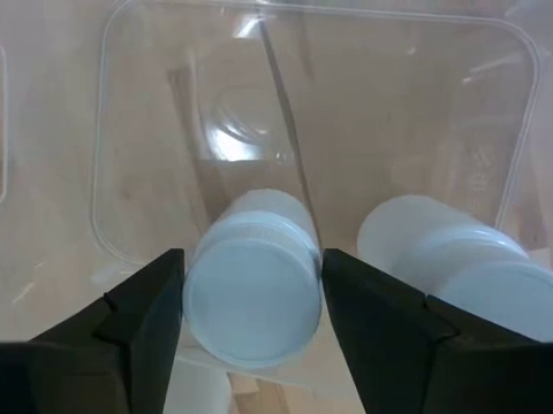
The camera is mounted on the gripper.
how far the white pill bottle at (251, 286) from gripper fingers roughly 1.6 cm
